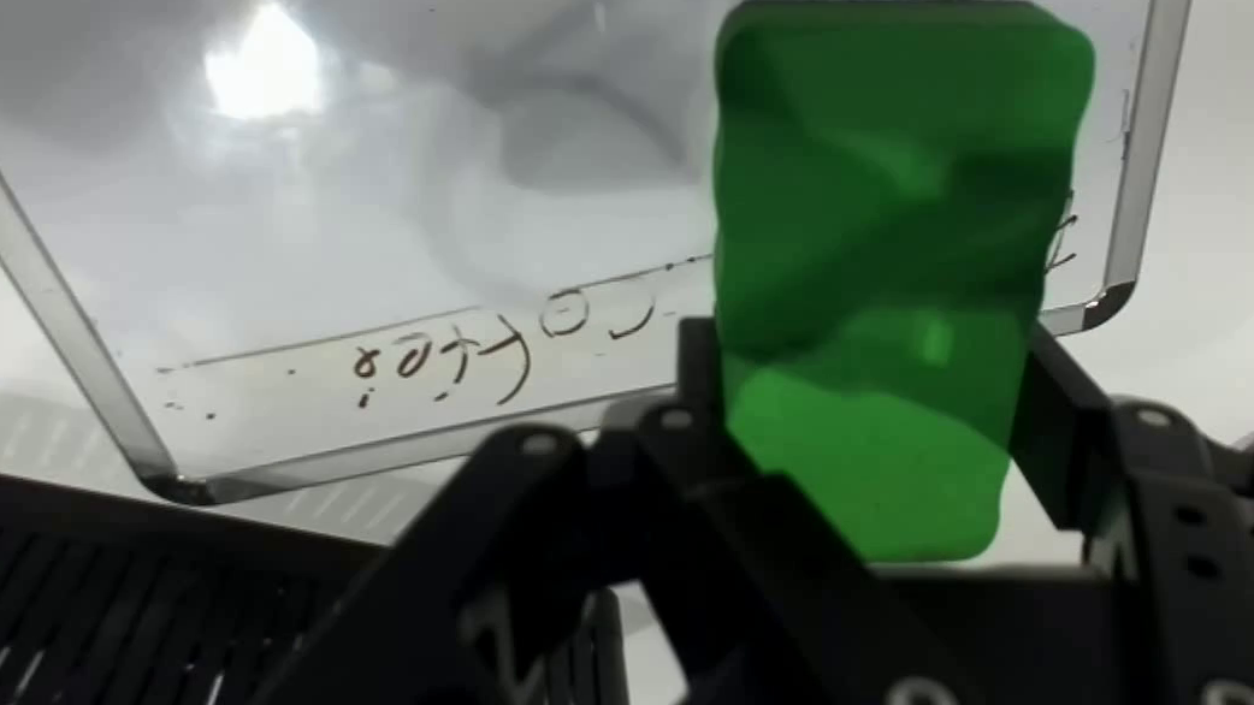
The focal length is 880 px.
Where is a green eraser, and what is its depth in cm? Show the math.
Location: (904, 105)
Edges: (715, 275), (1041, 282)
Apparent span = sqrt((1041 - 715)^2 + (282 - 275)^2) = 326 px
Real span ≈ 5.4 cm
Distance from the camera = focal length * real span / apparent span = 880 * 5.4 / 326 = 14.6 cm
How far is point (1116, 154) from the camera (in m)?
0.303
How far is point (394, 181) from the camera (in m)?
0.269
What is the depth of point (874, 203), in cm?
14.1
